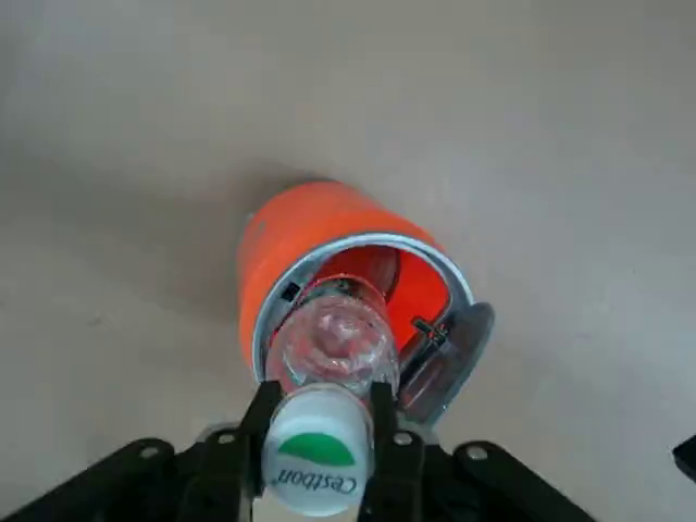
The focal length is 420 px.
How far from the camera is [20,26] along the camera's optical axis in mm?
361

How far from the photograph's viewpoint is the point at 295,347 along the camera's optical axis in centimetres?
18.1

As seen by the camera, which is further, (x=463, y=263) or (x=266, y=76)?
(x=463, y=263)

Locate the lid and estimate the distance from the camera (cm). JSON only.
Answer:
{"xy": [446, 364], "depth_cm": 27.5}

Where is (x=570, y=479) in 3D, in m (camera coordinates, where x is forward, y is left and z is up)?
(0.714, -0.377, -0.363)

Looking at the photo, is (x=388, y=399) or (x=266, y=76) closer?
(x=388, y=399)

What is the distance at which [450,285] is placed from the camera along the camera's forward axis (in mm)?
300

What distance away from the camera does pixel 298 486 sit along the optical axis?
121mm

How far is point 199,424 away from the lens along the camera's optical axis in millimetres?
519

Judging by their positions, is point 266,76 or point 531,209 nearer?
point 266,76

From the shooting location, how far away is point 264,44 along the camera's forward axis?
0.407m

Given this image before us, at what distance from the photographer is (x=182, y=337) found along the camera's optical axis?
480mm

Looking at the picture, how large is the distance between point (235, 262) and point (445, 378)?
0.935 ft

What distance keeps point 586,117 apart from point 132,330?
23.18 inches

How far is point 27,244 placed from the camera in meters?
0.413

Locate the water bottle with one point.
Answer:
[334,343]

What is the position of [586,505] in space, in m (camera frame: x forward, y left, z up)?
(0.747, -0.423, -0.426)

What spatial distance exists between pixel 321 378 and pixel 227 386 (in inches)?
15.27

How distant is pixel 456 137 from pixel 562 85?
5.69 inches
